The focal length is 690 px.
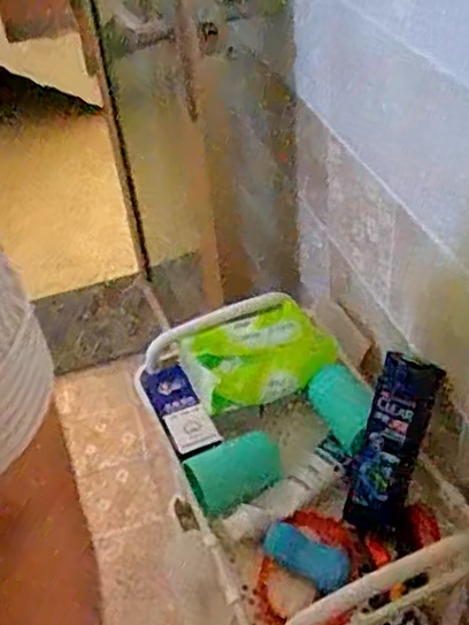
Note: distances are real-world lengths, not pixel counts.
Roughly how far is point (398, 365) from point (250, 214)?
39.7 centimetres

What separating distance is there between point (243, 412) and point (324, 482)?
0.115 meters

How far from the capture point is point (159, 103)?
39.01 inches

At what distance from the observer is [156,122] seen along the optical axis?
101.7cm

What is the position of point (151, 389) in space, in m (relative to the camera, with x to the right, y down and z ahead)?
(-0.101, 0.092, 0.833)

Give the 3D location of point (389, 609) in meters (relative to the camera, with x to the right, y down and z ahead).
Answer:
(0.137, 0.263, 0.648)

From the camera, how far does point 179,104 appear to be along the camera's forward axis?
3.158ft

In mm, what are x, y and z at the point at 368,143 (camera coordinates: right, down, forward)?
(140, -177, 713)

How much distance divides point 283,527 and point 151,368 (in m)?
0.251

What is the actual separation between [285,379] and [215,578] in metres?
0.221

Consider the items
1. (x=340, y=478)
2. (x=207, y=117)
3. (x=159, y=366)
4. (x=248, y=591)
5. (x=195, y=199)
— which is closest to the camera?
(x=248, y=591)

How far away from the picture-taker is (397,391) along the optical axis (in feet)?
2.293

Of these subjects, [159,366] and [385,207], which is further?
[159,366]

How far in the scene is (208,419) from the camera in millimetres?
783

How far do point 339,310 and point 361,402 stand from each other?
19.3 cm

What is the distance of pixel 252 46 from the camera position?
2.659ft

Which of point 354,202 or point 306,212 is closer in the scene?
point 354,202

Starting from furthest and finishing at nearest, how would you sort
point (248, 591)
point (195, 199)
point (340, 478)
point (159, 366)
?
point (195, 199) > point (159, 366) > point (340, 478) > point (248, 591)

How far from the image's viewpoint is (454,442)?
678 millimetres

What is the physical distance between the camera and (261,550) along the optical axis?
70.2 cm

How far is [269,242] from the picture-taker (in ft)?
3.298

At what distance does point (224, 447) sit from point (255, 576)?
135 millimetres

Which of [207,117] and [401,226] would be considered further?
[207,117]
